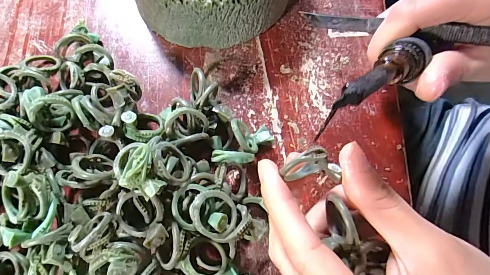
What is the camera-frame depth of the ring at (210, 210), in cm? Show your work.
Opposite edges: (218, 189), (218, 237)
Physical size parallel to the image plane ≈ 2.5 cm
Apparent size = 237 - 189 = 48 px
Focal length ≈ 310 px
Distance from the camera = focal length * physical size / apparent size = 310 * 2.5 / 48 = 16.1 cm
